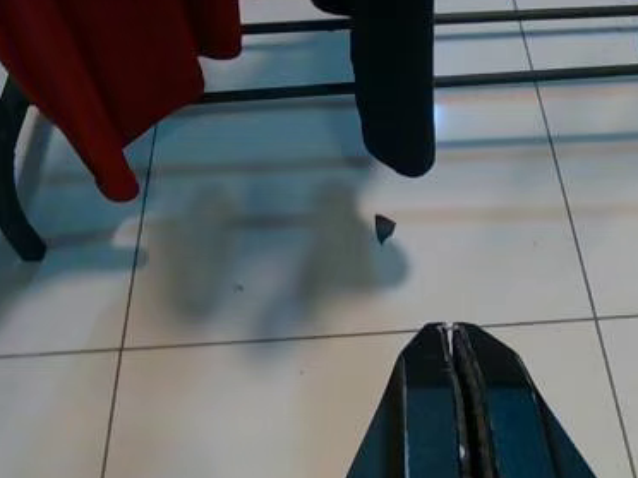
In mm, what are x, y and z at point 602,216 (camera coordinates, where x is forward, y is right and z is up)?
(912, 387, 30)

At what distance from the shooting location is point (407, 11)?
1.870 feet

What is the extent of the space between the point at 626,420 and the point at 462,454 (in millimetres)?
782

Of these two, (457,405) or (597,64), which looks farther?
(597,64)

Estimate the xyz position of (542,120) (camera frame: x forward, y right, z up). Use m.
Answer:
(1.021, 0.338, 0.178)

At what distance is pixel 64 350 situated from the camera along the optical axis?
88.7 cm

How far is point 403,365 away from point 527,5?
3.975 ft

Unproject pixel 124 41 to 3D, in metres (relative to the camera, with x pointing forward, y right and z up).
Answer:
(0.733, -0.193, 0.198)

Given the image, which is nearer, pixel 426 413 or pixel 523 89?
pixel 426 413

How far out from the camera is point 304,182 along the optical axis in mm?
993

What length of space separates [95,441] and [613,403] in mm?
597

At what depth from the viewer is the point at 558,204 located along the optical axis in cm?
93.0

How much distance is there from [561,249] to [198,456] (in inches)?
20.44

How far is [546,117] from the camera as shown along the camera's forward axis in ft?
3.354

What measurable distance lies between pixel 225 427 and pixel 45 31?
452 mm

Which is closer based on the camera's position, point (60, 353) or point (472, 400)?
point (472, 400)

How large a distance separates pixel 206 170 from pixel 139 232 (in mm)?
130

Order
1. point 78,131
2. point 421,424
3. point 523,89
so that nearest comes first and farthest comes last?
point 421,424 → point 78,131 → point 523,89

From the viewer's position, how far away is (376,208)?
95.7 centimetres

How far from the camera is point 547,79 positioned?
932mm

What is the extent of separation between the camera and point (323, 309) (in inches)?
34.60

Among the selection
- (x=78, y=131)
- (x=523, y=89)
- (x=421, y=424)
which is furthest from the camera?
(x=523, y=89)

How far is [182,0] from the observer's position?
2.563 feet
